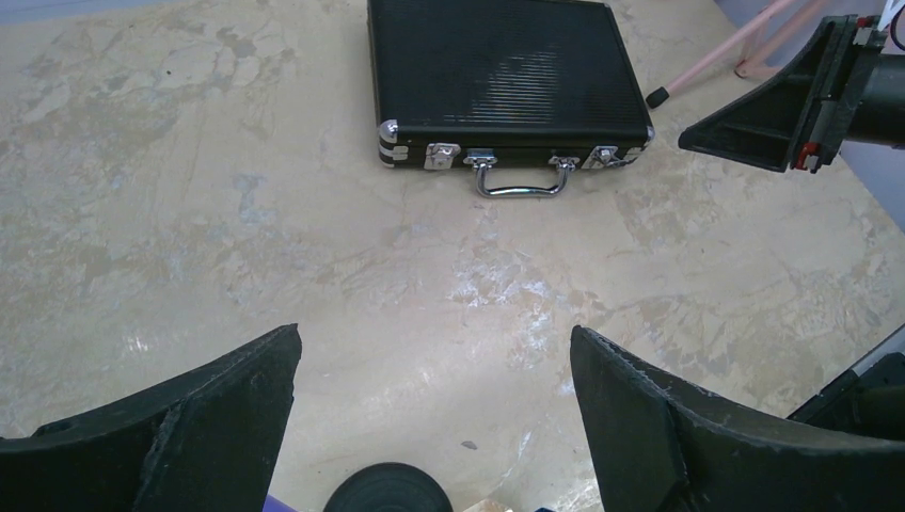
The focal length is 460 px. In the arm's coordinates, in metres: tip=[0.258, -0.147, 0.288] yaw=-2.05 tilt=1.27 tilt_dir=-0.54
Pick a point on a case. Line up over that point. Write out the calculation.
Case: pixel (507, 91)
Spot straight below the gripper: (386, 415)
Gap right in the picture ≈ 0.099 m
Gap up in the picture ≈ 0.314 m
Picture right, in the arm's axes = (cos(yaw), sin(yaw)) = (cos(-2.05), sin(-2.05)) = (-0.461, -0.887)
Picture up, in the arm's axes = (-sin(yaw), cos(yaw)) = (0.887, -0.461)
Move = gap right × picture right + gap up × picture up = 0.099 × (-0.461, -0.887) + 0.314 × (0.887, -0.461) = (0.233, -0.233) m
Goal = tip + move = (0.258, -0.147) + (0.233, -0.233) = (0.491, -0.380) m
Distance to move = √(0.233² + (-0.233)²) = 0.330 m
Lined up before the move (within 0.02 m)? 0.330 ≥ 0.02, so no
